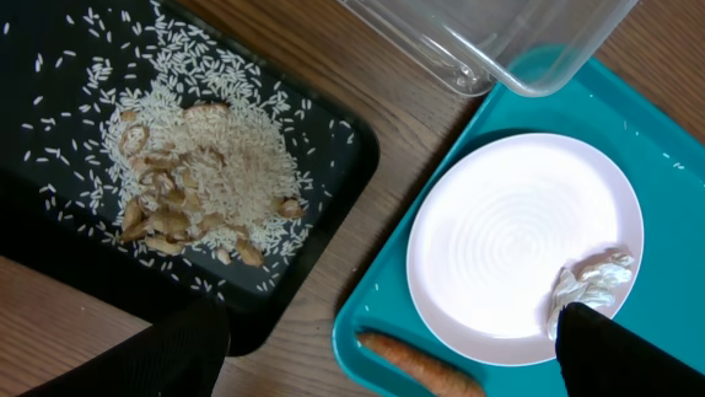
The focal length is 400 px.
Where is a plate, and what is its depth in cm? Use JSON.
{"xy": [528, 212], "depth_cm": 30.6}
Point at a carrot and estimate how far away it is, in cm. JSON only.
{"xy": [424, 374], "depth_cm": 31.2}
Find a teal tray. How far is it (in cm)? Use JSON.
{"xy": [703, 309], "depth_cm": 35.3}
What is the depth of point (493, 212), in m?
0.30
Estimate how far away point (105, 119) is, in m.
0.26
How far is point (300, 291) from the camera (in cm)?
30.8
